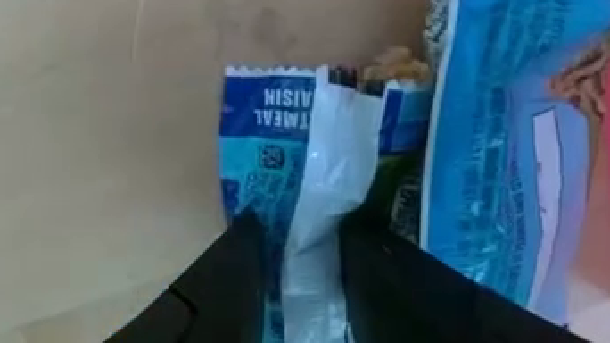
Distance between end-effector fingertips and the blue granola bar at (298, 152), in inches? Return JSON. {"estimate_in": 0.9}
